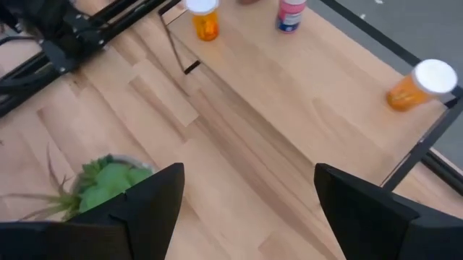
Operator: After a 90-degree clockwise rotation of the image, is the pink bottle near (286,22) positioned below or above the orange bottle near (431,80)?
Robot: Above.
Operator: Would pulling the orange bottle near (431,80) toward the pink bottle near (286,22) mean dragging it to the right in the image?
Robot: No.
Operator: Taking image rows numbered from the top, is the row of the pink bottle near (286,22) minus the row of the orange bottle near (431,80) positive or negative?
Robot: Negative.
